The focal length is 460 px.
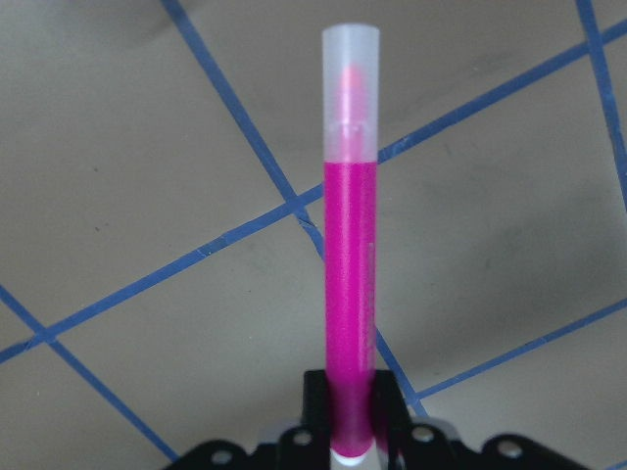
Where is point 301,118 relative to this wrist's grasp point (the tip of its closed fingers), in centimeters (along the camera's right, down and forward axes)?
(-2.2, -14.0, 16.3)

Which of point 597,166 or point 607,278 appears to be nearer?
point 597,166

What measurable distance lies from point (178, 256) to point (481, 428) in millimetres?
359

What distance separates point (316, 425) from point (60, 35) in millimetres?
292

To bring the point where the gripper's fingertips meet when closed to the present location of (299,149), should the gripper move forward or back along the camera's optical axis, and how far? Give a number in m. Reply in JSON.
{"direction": "forward", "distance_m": 0.172}

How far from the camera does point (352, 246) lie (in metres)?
0.133

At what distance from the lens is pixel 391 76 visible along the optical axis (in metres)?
0.315

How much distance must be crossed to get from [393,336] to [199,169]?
225 millimetres

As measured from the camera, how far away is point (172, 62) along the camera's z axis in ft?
0.982

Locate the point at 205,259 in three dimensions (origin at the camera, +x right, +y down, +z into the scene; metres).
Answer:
(-0.088, 0.020, 0.365)

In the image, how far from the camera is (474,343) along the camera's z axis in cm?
42.6

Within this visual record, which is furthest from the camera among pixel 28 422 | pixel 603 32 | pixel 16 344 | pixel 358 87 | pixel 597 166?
pixel 28 422

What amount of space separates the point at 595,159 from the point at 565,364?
21.2 cm

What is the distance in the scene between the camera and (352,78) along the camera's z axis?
0.129m

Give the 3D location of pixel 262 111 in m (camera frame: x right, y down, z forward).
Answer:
(-0.037, -0.087, 0.318)

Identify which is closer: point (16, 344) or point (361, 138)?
point (361, 138)

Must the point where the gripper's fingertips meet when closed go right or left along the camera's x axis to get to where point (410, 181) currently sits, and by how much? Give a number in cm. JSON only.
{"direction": "right", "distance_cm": 6.2}

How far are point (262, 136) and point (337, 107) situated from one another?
202 millimetres

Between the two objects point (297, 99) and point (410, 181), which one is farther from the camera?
point (410, 181)

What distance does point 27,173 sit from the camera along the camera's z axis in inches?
12.71

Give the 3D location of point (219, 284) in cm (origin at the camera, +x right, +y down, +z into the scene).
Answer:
(-7.9, 4.1, 37.5)

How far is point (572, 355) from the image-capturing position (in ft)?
1.458

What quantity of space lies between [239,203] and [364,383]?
22.8cm

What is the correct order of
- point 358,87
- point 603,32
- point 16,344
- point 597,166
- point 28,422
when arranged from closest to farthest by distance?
point 358,87, point 603,32, point 597,166, point 16,344, point 28,422

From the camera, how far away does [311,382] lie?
0.484ft

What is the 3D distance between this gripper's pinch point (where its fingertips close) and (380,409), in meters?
0.025

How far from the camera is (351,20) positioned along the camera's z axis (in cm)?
29.8
